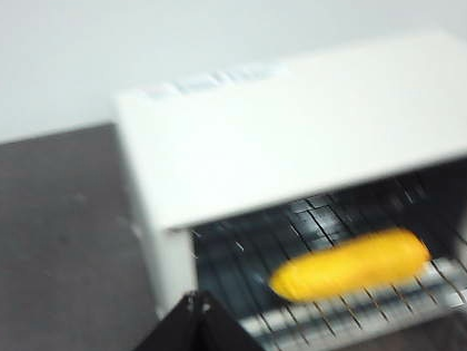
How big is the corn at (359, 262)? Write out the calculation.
Real size: about 13.5 cm
Edges: (269, 282), (427, 248)
Size in pixels = sqrt((427 - 269)^2 + (282 - 248)^2) = 162 px
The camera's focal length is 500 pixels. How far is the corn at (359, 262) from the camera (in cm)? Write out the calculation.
Depth = focal length * real size / size in pixels = 500 * 13.5 / 162 = 41.7 cm
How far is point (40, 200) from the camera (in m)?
0.693
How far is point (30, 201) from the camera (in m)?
0.693
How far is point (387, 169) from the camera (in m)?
0.355
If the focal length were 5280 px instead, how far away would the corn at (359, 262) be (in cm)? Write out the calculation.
Depth = focal length * real size / size in pixels = 5280 * 13.5 / 162 = 440.0 cm
